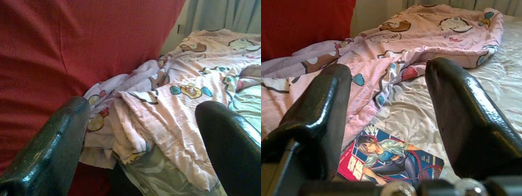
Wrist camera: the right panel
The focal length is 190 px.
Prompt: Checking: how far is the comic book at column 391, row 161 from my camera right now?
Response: Looks like 410 millimeters.

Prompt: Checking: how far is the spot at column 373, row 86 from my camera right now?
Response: Looks like 550 millimeters.

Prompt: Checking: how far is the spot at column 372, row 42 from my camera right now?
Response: Looks like 859 millimeters.

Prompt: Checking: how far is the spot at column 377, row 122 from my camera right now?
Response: Looks like 506 millimeters.

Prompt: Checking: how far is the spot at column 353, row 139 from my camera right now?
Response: Looks like 445 millimeters.

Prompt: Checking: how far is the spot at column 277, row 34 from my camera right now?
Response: Looks like 614 millimeters.

